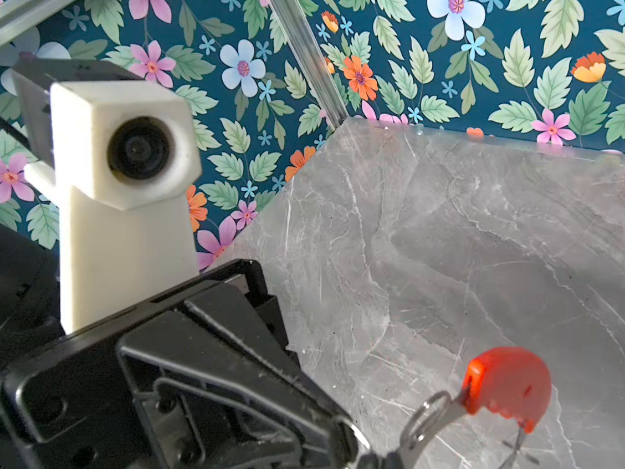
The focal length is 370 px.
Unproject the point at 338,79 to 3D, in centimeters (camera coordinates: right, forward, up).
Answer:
(6.1, 79.1, 29.8)

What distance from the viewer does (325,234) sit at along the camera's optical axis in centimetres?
60.6

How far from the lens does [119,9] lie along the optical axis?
61.9 cm

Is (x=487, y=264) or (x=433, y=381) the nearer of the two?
(x=433, y=381)

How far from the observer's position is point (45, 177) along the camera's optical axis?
5.60 inches

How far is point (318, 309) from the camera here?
1.681 ft

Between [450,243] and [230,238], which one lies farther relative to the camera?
[230,238]

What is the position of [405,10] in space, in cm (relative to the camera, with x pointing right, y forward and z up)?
(14.3, 55.9, 31.1)

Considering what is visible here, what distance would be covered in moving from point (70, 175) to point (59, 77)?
0.090ft

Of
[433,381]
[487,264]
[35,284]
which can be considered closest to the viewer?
[35,284]

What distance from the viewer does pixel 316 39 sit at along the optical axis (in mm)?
756

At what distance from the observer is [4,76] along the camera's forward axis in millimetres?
572

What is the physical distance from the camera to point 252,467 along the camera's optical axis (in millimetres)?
126

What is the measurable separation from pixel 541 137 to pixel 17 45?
0.719m

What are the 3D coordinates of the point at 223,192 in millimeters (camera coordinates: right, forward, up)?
(-166, 780, 75)

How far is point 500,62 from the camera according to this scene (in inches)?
19.49

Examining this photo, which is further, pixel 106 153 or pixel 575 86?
pixel 575 86

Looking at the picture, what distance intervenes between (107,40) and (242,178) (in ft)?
0.930

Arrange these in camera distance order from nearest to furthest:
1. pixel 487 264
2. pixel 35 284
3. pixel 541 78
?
pixel 35 284 → pixel 487 264 → pixel 541 78

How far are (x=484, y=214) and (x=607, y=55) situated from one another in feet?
0.706

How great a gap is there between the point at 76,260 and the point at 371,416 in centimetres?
32.6

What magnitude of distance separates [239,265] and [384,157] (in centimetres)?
51.3

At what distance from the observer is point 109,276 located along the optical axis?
0.151m
